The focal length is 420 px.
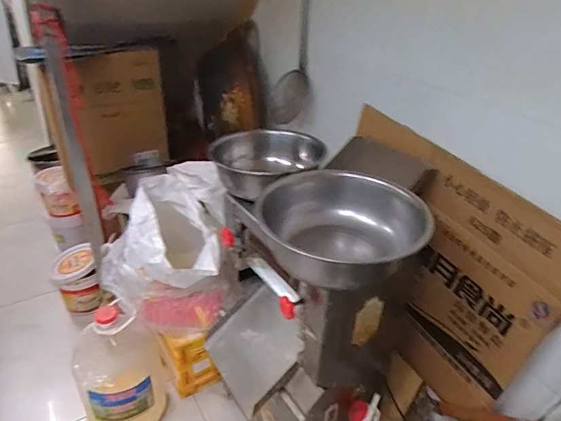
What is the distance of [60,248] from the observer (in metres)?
2.202

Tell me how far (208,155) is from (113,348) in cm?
86.6

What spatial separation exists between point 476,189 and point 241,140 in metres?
0.645

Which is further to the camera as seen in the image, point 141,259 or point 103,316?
point 103,316

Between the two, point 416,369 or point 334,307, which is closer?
point 334,307

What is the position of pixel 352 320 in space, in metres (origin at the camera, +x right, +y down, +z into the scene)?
(0.171, 0.262, 1.013)

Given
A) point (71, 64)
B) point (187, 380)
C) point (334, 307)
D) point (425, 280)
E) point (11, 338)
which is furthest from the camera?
point (11, 338)

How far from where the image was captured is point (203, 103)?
1.988m

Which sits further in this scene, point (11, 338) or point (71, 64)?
point (11, 338)

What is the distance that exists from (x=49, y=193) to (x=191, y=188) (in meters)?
1.005

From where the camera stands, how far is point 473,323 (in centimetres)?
111.4

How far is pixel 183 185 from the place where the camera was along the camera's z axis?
1415 mm

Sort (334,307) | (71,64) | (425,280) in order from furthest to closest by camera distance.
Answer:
(71,64) > (425,280) > (334,307)

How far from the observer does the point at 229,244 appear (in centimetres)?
124.4

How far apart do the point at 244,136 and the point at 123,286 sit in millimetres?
607

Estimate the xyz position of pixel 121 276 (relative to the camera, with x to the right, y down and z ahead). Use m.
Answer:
(-0.490, 0.202, 1.308)

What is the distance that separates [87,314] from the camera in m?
1.823

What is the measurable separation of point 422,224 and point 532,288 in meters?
0.298

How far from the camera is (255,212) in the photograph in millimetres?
1012

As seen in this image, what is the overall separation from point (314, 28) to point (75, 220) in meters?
1.427

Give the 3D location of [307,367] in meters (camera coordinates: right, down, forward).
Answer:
(0.070, 0.410, 1.105)

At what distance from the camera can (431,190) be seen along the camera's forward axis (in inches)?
44.20

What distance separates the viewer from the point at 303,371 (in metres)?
1.146
